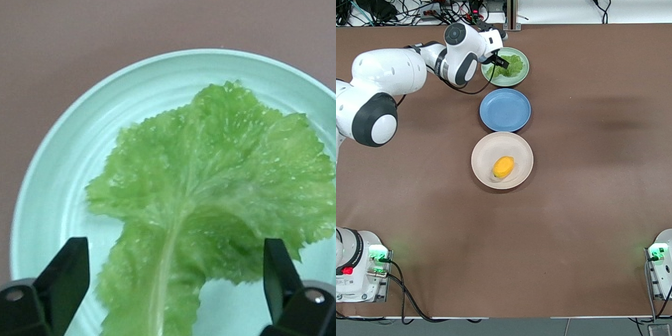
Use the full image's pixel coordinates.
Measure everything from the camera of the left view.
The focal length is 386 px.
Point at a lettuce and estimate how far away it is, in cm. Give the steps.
Pixel: (216, 188)
Opposite edges: (97, 277), (309, 121)
Apparent size = √((309 - 97)² + (277 - 121)²) = 263 px
Real size ≈ 13.6 cm
Distance from the camera = focal length · real size / apparent size = 386 · 13.6 / 263 = 20.0 cm
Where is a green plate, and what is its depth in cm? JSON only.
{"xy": [57, 168], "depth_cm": 20.8}
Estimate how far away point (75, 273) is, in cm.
14.1
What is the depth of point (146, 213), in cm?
19.6
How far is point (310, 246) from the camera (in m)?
0.196
